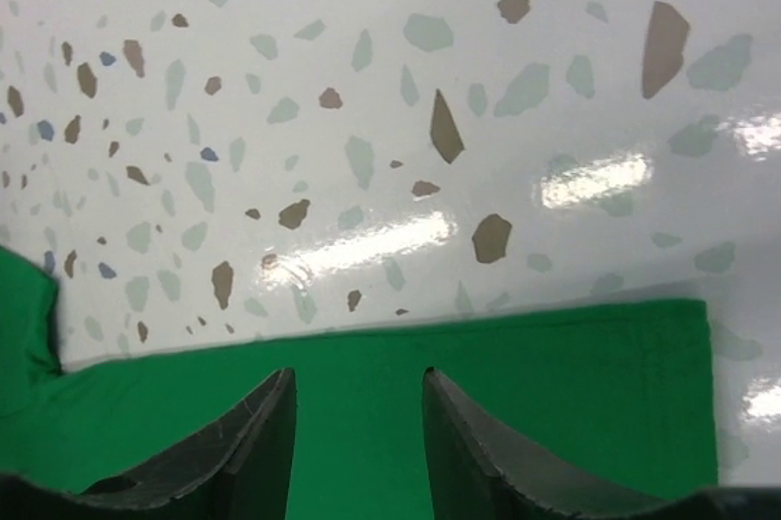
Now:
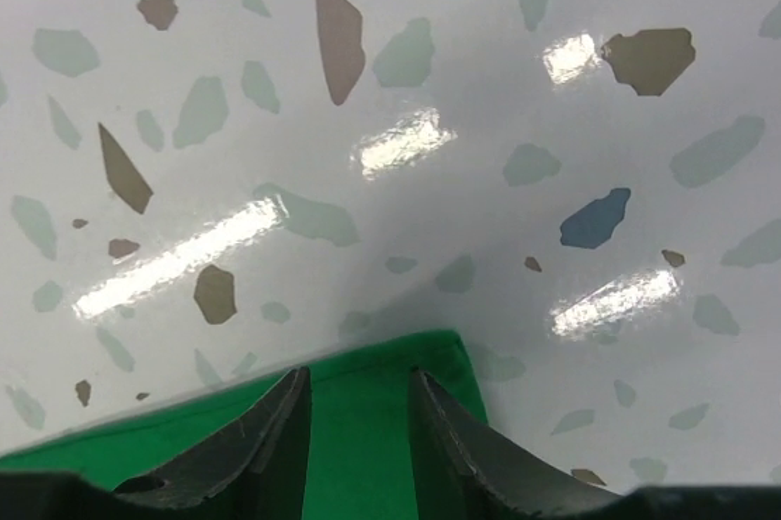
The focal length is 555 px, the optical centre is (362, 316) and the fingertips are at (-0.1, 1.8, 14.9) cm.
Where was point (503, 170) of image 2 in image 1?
out of view
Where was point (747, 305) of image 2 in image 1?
out of view
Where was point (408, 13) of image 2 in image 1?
[734, 29]
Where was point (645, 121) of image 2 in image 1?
out of view
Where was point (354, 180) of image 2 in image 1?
[642, 163]
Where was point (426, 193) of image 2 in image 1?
[706, 183]
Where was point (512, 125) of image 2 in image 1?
out of view
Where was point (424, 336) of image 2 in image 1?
[672, 304]
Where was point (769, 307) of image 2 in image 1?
out of view
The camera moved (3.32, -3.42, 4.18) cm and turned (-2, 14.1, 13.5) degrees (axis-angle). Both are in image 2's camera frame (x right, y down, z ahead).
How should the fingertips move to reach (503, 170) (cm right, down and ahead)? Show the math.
In image 1: out of view, so can't triangulate
Depth: about 14.1 cm
Right of the camera = (x - centre x) * depth / focal length = (503 - 362) * 14.1 / 555 = 3.6 cm
Down from the camera = (y - centre y) * depth / focal length = (170 - 316) * 14.1 / 555 = -3.7 cm
Offset = (right, down, depth) - fingertips = (3.6, -3.7, 14.1) - (-0.1, 1.8, 14.9) = (3.7, -5.5, -0.8) cm
Between the fingers? no
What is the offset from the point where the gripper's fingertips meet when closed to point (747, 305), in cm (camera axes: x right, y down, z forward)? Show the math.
In image 1: out of view, so can't triangulate
Depth: about 14.0 cm
Right of the camera: about 9.9 cm
Down from the camera: about -0.3 cm
Offset = (right, down, depth) - fingertips = (9.9, -0.3, 14.0) - (-0.1, 1.8, 14.9) = (10.0, -2.1, -0.9) cm
Between the fingers? no
